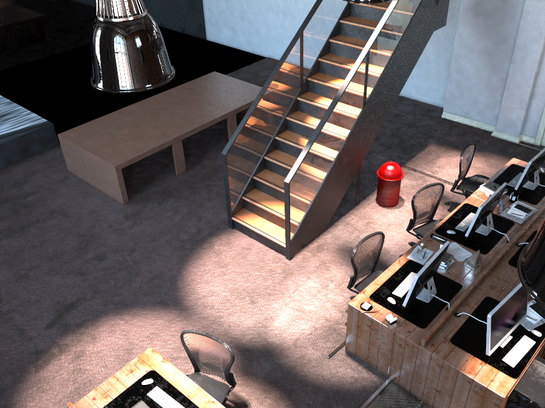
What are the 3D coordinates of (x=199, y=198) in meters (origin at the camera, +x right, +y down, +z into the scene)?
(-1.19, -0.09, 8.77)

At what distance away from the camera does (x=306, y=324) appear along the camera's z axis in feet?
21.2

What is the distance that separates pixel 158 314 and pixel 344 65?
439 cm

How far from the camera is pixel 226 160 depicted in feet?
24.3

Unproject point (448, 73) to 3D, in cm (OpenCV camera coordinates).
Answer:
(356, -266, 1084)

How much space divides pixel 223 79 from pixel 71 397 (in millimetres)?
7060

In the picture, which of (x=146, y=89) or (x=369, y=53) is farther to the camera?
(x=369, y=53)

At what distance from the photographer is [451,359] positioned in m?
5.09

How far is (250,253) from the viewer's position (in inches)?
299

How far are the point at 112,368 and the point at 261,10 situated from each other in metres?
10.1

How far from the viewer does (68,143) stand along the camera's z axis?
356 inches

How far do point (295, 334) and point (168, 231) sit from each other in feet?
9.02

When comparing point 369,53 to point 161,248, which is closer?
point 369,53

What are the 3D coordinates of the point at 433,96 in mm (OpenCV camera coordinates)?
(3402, -2280, 11304)

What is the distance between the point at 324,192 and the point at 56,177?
4.88m

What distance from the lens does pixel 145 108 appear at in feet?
32.6

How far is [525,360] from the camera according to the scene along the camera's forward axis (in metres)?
5.04

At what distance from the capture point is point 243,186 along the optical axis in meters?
7.96

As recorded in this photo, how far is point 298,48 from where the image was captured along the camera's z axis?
774cm

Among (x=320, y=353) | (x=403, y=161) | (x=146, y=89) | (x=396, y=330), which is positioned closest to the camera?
(x=146, y=89)

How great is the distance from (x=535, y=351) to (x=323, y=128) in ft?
11.6

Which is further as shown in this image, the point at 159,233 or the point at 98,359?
the point at 159,233

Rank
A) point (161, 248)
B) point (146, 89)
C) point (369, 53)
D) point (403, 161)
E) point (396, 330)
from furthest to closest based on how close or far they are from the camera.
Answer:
point (403, 161), point (161, 248), point (369, 53), point (396, 330), point (146, 89)
